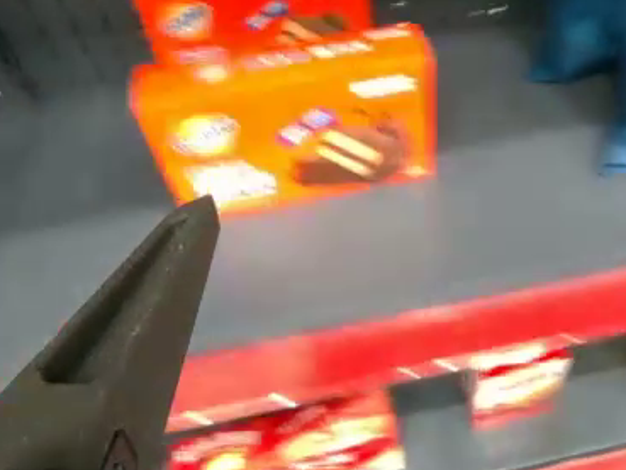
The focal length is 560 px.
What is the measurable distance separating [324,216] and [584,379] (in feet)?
1.593

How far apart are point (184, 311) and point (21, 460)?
0.041m

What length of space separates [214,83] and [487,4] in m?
0.279

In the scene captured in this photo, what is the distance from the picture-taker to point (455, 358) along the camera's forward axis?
337 mm

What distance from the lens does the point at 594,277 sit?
0.318m

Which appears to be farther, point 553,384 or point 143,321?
point 553,384

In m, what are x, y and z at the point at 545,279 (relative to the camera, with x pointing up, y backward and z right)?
(-0.027, -0.321, 0.141)

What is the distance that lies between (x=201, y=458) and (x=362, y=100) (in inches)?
16.39

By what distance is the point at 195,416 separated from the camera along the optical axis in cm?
33.8

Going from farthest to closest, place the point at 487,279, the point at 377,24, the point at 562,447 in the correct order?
the point at 562,447, the point at 377,24, the point at 487,279

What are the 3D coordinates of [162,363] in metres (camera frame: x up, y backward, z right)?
(-0.022, -0.098, -0.025)

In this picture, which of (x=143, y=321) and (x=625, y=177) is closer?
(x=143, y=321)

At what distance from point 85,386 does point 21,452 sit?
0.011 m

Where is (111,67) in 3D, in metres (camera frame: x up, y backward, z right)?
(0.138, -0.484, -0.162)

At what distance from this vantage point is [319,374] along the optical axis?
332 millimetres

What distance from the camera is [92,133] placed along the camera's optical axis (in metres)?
0.470

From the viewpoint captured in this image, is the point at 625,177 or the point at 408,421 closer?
the point at 625,177

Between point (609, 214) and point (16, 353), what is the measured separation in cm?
37.0

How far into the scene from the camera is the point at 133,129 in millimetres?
465

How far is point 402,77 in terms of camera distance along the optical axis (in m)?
0.316

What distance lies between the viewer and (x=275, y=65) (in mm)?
317

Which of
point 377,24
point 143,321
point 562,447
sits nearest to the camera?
point 143,321

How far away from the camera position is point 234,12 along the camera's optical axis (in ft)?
1.382
